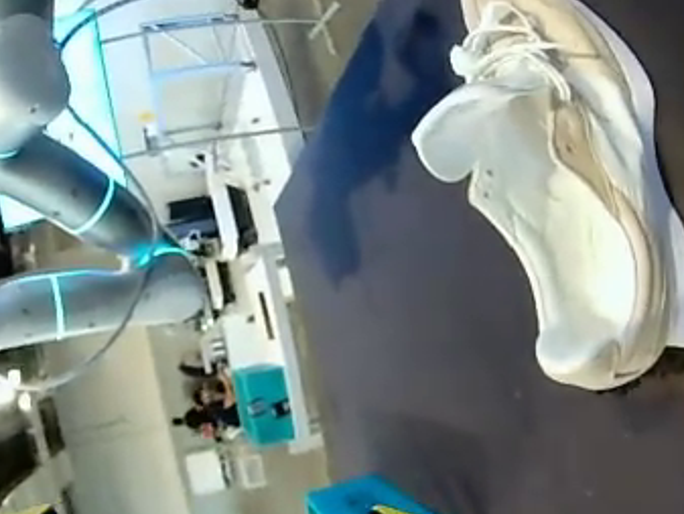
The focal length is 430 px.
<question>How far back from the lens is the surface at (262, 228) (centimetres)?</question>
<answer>It's 395.6 centimetres away.</answer>
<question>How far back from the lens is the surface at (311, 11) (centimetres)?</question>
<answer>It's 226.9 centimetres away.</answer>
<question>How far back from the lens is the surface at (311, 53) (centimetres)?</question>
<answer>It's 243.5 centimetres away.</answer>
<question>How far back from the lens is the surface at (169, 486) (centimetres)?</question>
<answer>It's 553.4 centimetres away.</answer>
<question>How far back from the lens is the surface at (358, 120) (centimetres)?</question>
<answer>It's 60.2 centimetres away.</answer>
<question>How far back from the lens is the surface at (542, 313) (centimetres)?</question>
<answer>It's 23.9 centimetres away.</answer>
